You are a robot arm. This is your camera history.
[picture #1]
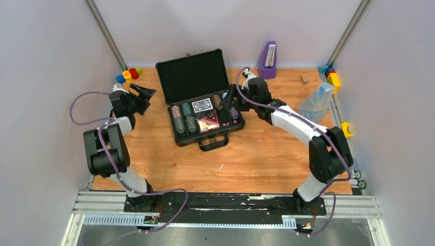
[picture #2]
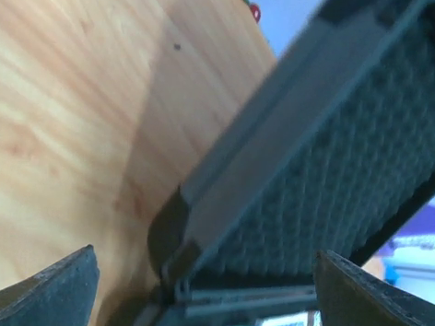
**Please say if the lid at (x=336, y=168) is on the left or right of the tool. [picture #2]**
Right.

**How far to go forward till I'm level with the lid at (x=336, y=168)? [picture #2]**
5 inches.

